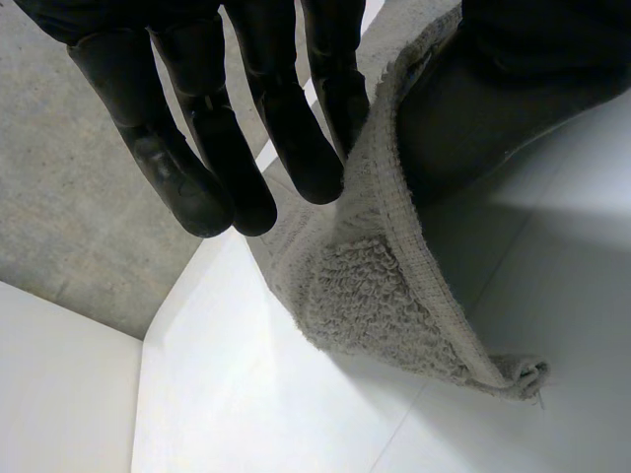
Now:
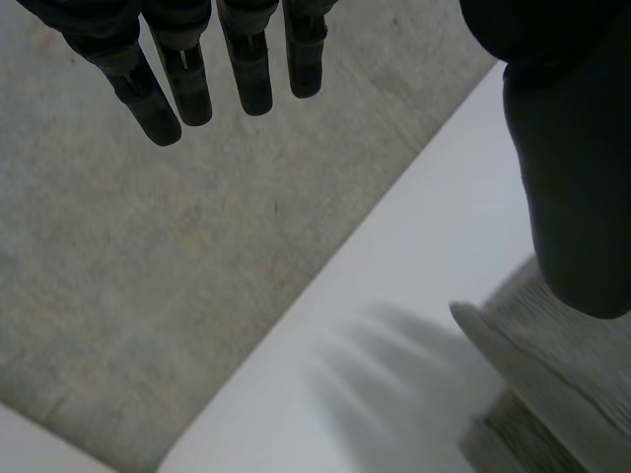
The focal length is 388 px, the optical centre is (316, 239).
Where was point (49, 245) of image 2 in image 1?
[24, 167]
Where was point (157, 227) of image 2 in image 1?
[109, 143]
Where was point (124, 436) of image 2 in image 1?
[119, 307]
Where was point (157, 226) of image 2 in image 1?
[108, 142]
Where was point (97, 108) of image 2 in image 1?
[33, 45]
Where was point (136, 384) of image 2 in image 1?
[119, 268]
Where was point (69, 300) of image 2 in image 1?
[51, 208]
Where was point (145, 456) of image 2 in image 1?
[138, 320]
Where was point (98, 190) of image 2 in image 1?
[52, 117]
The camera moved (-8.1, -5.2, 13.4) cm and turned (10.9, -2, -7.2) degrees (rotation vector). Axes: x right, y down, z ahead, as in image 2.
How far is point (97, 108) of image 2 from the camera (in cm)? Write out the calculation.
Match in image 1: (33, 45)
Lens distortion: small
Corrected for the turn = (33, 45) rotated by (-10.9, 2, 7.2) degrees = (93, 104)
Shift in x = 93 - 97 = -4 px, too small to triangulate
Depth by eye ≈ 42.5 cm
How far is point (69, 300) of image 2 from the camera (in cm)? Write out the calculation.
Match in image 1: (51, 208)
Lens distortion: small
Corrected for the turn = (51, 208) rotated by (-10.9, 2, 7.2) degrees = (73, 250)
Shift in y = 250 - 300 = -50 px
Pixels from centre = 250 - 239 = 11 px
Depth = (focal length × move down - pixels from centre × move ahead) / shift = (388 × (-5.2) - 11 × 13.4) / (-50) = (-2017.6 - 147.4) / (-50) = -2165 / (-50) = 43.3 cm
